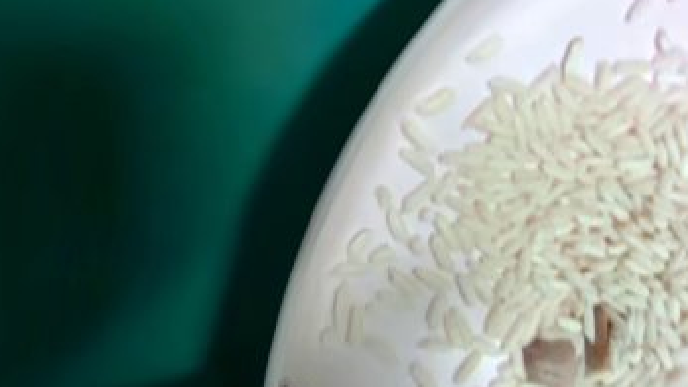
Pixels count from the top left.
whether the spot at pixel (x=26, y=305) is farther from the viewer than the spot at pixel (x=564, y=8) nope
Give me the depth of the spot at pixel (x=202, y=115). 9.6 centimeters
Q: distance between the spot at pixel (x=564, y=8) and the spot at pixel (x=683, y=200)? 4.4 centimeters
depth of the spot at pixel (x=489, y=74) 11.0 centimeters
